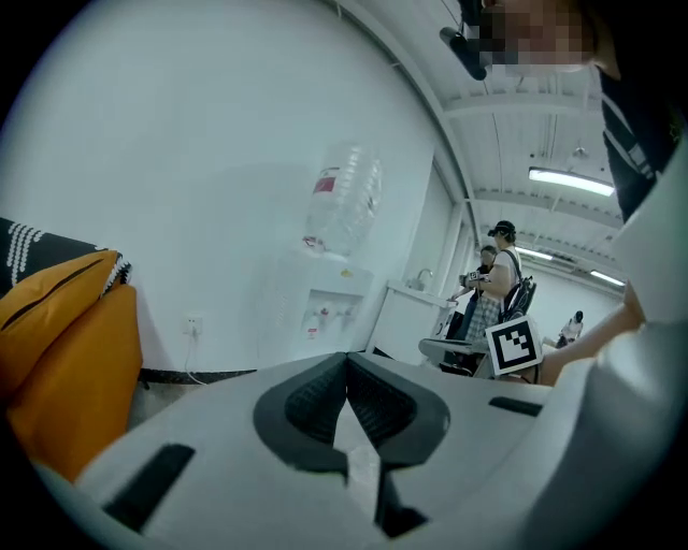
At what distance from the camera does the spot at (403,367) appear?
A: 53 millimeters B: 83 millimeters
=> B
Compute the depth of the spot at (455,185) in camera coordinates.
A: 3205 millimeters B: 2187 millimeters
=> B
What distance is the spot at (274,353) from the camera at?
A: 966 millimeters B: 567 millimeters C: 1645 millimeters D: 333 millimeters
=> B
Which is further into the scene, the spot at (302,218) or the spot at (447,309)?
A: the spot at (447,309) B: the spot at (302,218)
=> A
